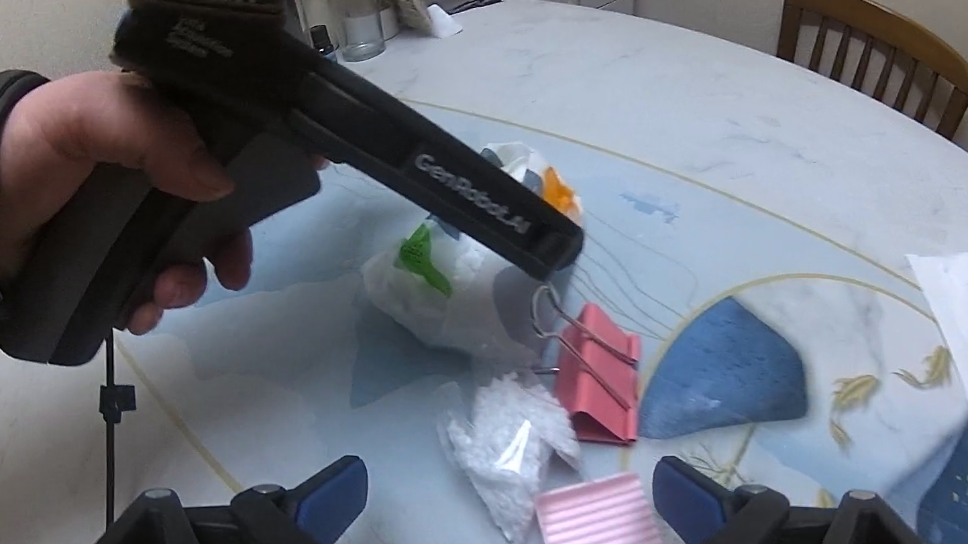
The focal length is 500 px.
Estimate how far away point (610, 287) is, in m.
0.244
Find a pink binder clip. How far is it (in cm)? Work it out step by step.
Pixel: (601, 374)
Edge pixels: (582, 439), (586, 304)
Size in the image = √((586 - 582)² + (439 - 304)²) = 135 px
Actual size ≈ 5.5 cm
Distance = focal length × actual size / size in the image = 500 × 5.5 / 135 = 20.4 cm
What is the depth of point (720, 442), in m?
0.192
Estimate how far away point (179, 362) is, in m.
0.232
